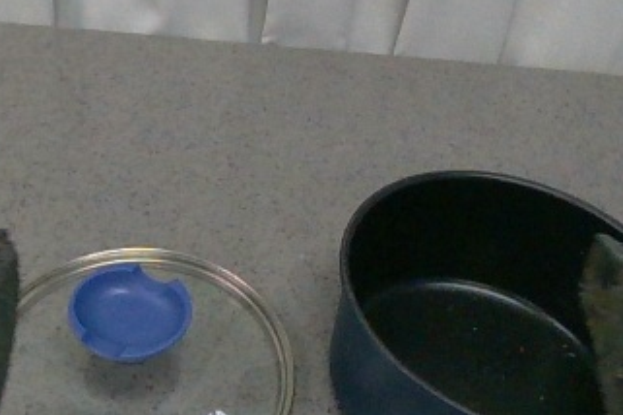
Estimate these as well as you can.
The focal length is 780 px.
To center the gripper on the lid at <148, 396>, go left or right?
Left

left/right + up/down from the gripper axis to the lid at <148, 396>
1.9 in left and 10.2 in down

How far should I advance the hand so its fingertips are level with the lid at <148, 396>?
7.7 in

